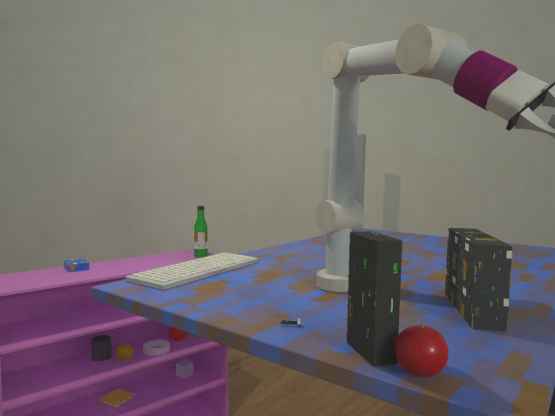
the surface at (186, 269) depth value	1.104 m
the box at (478, 278) depth value	0.755 m
the keyboard at (190, 271) depth value	1.086 m
the surface at (442, 257) depth value	1.387 m
the surface at (386, 280) depth value	0.606 m
the surface at (354, 223) depth value	0.981 m
